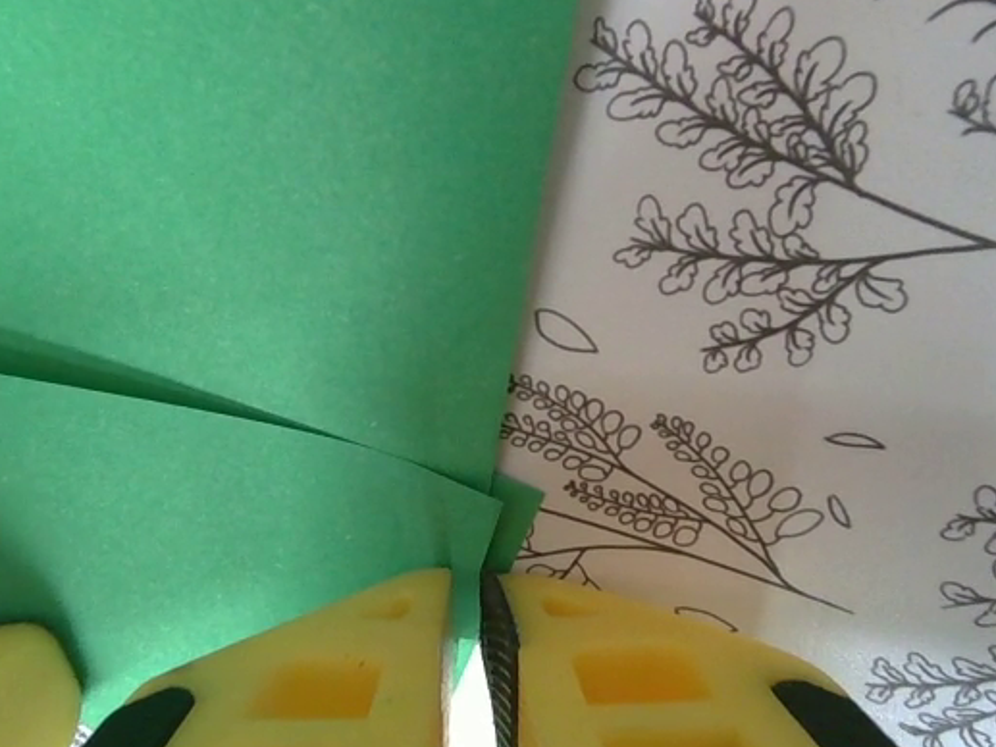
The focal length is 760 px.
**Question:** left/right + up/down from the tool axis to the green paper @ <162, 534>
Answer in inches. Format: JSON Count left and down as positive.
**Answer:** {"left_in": 1.5, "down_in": -0.3}

